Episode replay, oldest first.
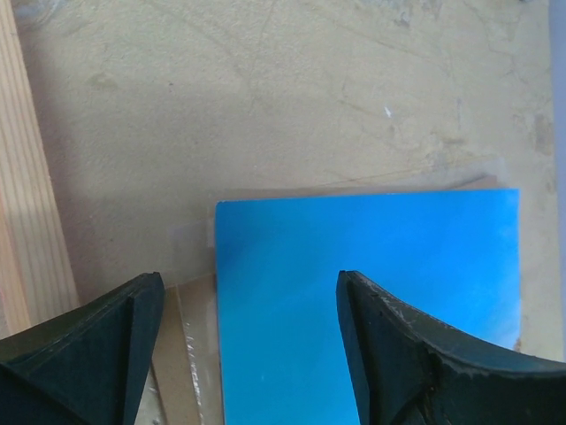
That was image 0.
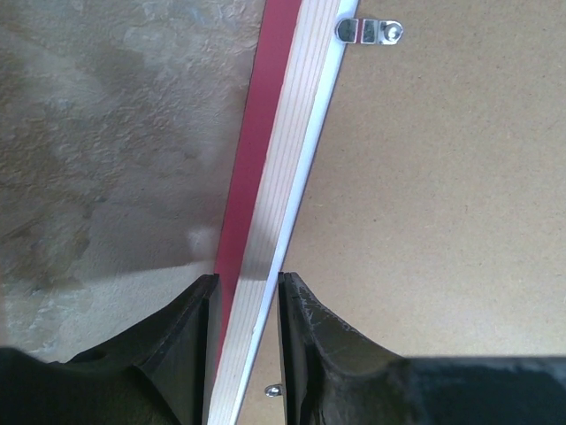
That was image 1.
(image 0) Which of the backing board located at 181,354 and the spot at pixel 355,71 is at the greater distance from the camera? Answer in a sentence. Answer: That's the spot at pixel 355,71.
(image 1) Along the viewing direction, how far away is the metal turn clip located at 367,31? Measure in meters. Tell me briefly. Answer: 0.138 meters or so.
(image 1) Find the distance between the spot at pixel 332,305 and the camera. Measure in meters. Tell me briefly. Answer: 0.195 meters, roughly.
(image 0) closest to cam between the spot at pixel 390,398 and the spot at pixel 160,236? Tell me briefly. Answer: The spot at pixel 390,398.
